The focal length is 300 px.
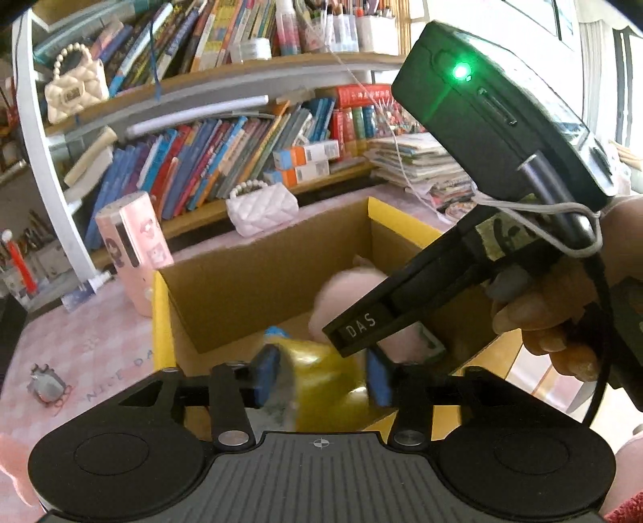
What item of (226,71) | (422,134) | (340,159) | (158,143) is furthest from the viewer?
(340,159)

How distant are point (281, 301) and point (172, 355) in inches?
6.35

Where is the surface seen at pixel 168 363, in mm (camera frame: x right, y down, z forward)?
(-102, 57, 174)

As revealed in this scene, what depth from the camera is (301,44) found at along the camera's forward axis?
52.2 cm

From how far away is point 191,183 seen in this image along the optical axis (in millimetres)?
591

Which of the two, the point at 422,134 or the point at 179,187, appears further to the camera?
the point at 422,134

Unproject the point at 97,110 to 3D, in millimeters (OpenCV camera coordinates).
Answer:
(-410, -304, 363)

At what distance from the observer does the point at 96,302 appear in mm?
440

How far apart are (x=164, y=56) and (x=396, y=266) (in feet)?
1.979

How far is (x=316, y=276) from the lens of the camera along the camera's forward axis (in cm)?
34.2

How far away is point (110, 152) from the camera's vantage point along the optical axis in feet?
1.465

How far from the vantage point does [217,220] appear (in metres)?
0.601

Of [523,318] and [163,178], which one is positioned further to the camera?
[163,178]

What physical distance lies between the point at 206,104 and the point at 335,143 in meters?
0.321

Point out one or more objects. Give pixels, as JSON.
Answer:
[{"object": "yellow tape roll", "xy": [322, 386]}]

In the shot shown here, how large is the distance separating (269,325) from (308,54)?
55.0 centimetres

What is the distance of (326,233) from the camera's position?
32.2cm

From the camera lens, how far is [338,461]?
0.174 ft
